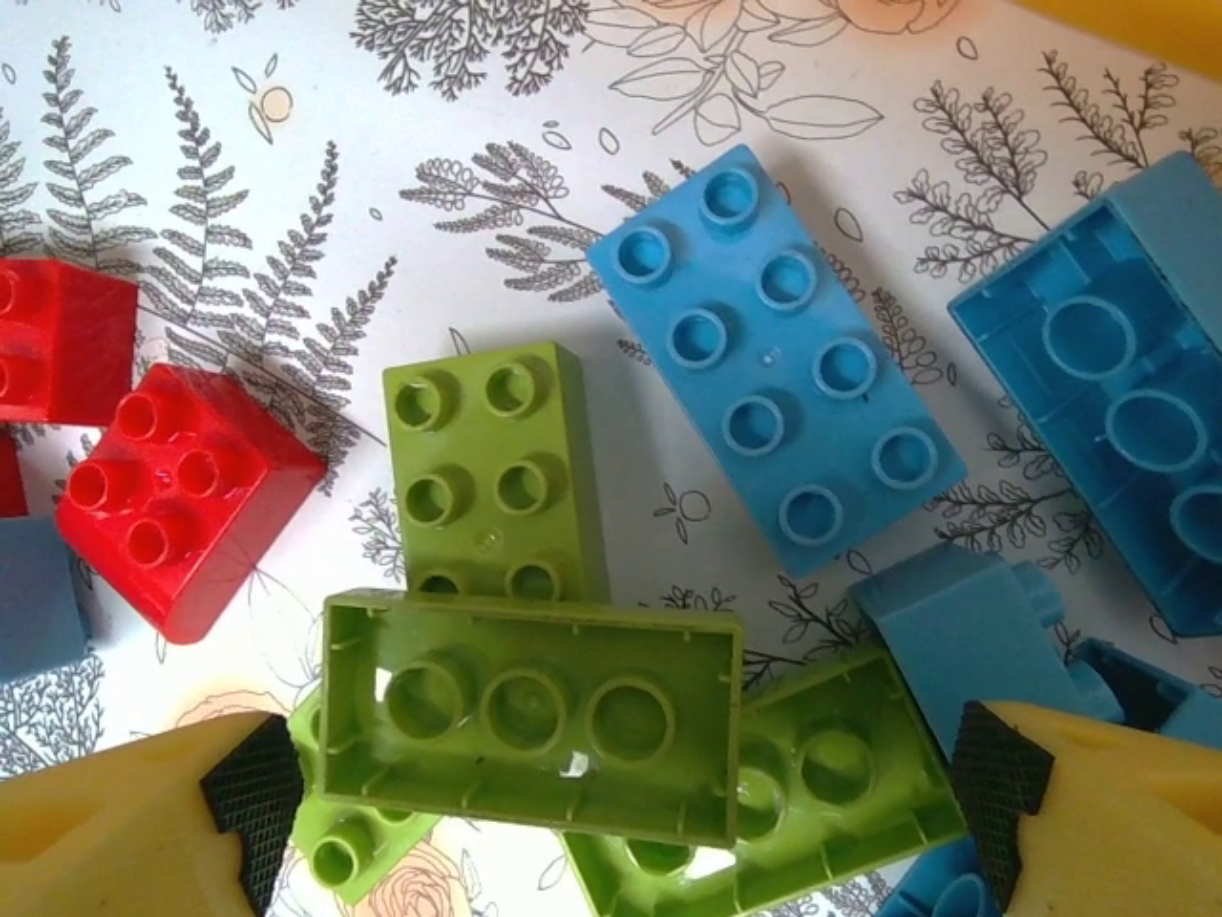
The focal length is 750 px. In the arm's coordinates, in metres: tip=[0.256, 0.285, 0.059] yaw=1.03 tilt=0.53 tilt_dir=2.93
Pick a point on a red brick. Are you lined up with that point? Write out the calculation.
Red brick: at (182, 497)
Where the gripper would land: (644, 709)
Error right in the image ≈ -0.087 m
Error up in the image ≈ 0.032 m
Image right, in the arm's axes = (cos(yaw), sin(yaw)) = (cos(1.03), sin(1.03)) = (0.515, 0.857)
Image up, in the arm's axes = (-sin(yaw), cos(yaw)) = (-0.857, 0.515)
Move = error right * image right + error up * image up = -0.087 * (0.515, 0.857) + 0.032 * (-0.857, 0.515) = (-0.072, -0.058) m
Goal = tip + move = (0.256, 0.285) + (-0.072, -0.058) = (0.184, 0.227) m
Distance to move = sqrt((-0.072)^2 + (-0.058)^2) = 0.092 m
Lined up (within 0.02 m)? 0.092 >= 0.02, so no
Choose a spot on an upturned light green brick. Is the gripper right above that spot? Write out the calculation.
Upturned light green brick: at (531, 717)
Where the gripper would land: (644, 709)
Error right in the image ≈ -0.018 m
Error up in the image ≈ -0.003 m
Image right, in the arm's axes = (cos(yaw), sin(yaw)) = (cos(1.03), sin(1.03)) = (0.515, 0.857)
Image up, in the arm's axes = (-sin(yaw), cos(yaw)) = (-0.857, 0.515)
Move = error right * image right + error up * image up = -0.018 * (0.515, 0.857) + (-0.003) * (-0.857, 0.515) = (-0.007, -0.017) m
Goal = tip + move = (0.256, 0.285) + (-0.007, -0.017) = (0.249, 0.268) m
Distance to move = sqrt((-0.007)^2 + (-0.017)^2) = 0.018 m
Lined up (within 0.02 m)? 0.018 < 0.02, so yes
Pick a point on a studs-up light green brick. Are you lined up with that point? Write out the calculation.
Studs-up light green brick: at (493, 469)
Where the gripper would land: (644, 709)
Error right in the image ≈ -0.026 m
Error up in the image ≈ 0.036 m
Image right, in the arm's axes = (cos(yaw), sin(yaw)) = (cos(1.03), sin(1.03)) = (0.515, 0.857)
Image up, in the arm's axes = (-sin(yaw), cos(yaw)) = (-0.857, 0.515)
Move = error right * image right + error up * image up = -0.026 * (0.515, 0.857) + 0.036 * (-0.857, 0.515) = (-0.044, -0.004) m
Goal = tip + move = (0.256, 0.285) + (-0.044, -0.004) = (0.212, 0.281) m
Distance to move = sqrt((-0.044)^2 + (-0.004)^2) = 0.044 m
Lined up (within 0.02 m)? 0.044 >= 0.02, so no
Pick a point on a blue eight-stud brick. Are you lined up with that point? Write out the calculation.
Blue eight-stud brick: at (774, 392)
Where the gripper would land: (644, 709)
Error right in the image ≈ 0.020 m
Error up in the image ≈ 0.047 m
Image right, in the arm's axes = (cos(yaw), sin(yaw)) = (cos(1.03), sin(1.03)) = (0.515, 0.857)
Image up, in the arm's axes = (-sin(yaw), cos(yaw)) = (-0.857, 0.515)
Move = error right * image right + error up * image up = 0.020 * (0.515, 0.857) + 0.047 * (-0.857, 0.515) = (-0.030, 0.041) m
Goal = tip + move = (0.256, 0.285) + (-0.030, 0.041) = (0.226, 0.326) m
Distance to move = sqrt((-0.030)^2 + 0.041^2) = 0.051 m
Lined up (within 0.02 m)? 0.051 >= 0.02, so no
